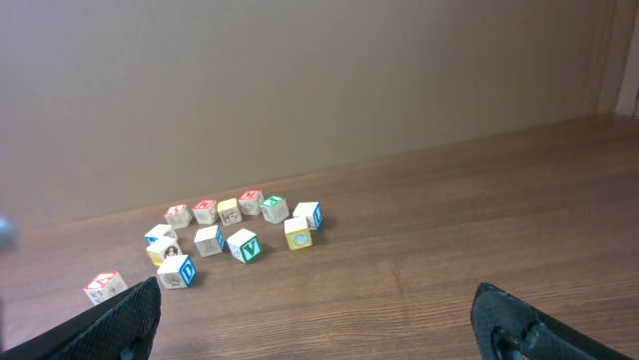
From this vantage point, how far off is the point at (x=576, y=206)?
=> 0.383 meters.
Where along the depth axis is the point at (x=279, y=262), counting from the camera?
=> 0.411 meters.
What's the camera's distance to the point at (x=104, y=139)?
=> 0.603 meters.
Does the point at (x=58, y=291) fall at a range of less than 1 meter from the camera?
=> Yes.
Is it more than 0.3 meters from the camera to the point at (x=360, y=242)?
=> Yes.
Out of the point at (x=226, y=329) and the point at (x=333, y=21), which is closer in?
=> The point at (x=226, y=329).
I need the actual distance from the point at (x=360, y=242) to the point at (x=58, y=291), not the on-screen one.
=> 0.437 meters.
